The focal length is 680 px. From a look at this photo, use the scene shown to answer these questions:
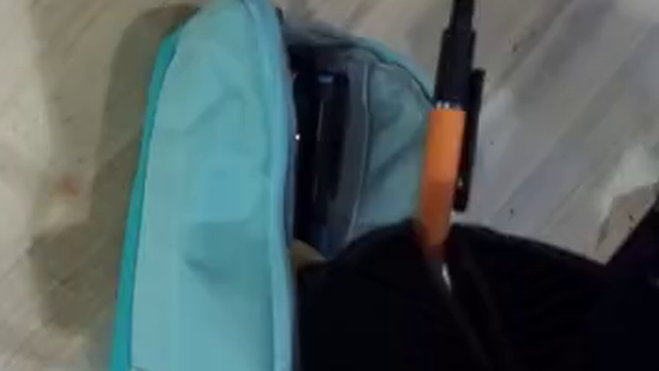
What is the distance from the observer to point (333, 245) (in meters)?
0.310

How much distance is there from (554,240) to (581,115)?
7.8cm

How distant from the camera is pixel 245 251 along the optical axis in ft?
0.842

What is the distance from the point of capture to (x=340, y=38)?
28.5 cm

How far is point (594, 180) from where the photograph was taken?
0.440 meters

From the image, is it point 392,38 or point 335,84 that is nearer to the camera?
point 335,84

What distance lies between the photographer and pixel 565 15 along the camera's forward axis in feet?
1.314

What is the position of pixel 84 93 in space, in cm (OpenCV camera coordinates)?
(-10.7, -4.0, 28.8)

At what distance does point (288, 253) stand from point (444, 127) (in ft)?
0.283

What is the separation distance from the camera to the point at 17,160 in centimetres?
28.1

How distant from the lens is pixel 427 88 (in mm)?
270

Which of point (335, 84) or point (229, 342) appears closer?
point (229, 342)

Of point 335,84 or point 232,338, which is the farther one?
point 335,84

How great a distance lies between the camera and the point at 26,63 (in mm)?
275

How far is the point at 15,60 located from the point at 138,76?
0.051 metres

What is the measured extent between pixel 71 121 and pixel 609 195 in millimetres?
334

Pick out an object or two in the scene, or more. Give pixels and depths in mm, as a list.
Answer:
- pen [440,162]: 204 mm

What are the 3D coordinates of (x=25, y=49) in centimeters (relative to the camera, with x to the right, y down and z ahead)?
(-12.7, -5.7, 27.4)
